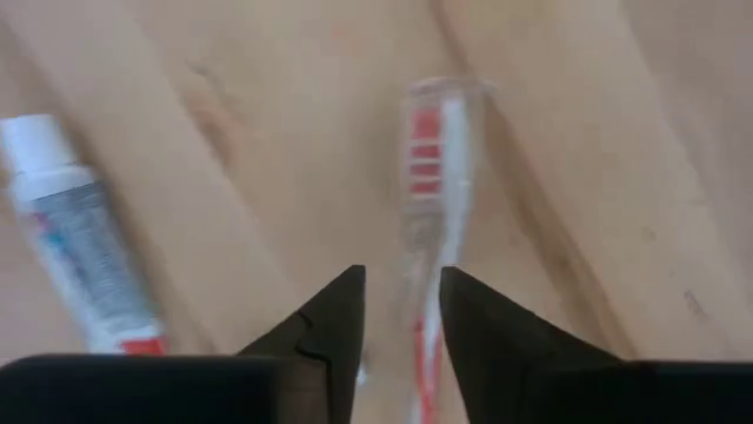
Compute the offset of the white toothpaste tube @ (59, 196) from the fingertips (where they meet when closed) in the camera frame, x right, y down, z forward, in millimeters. -119, -25, 21
